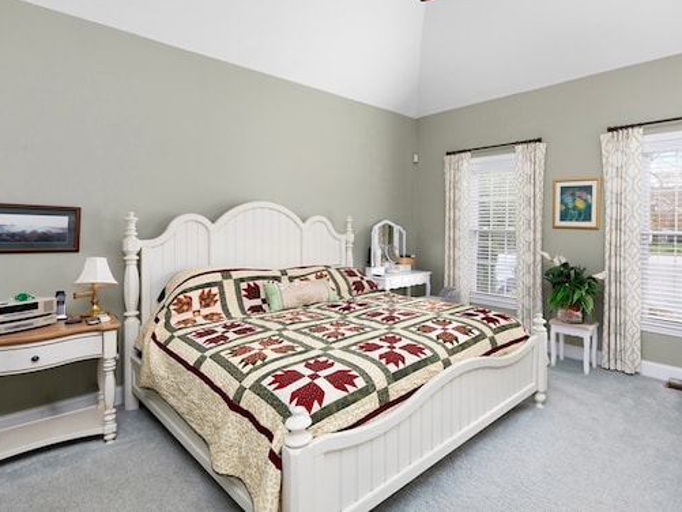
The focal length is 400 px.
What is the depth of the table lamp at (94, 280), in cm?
265.0
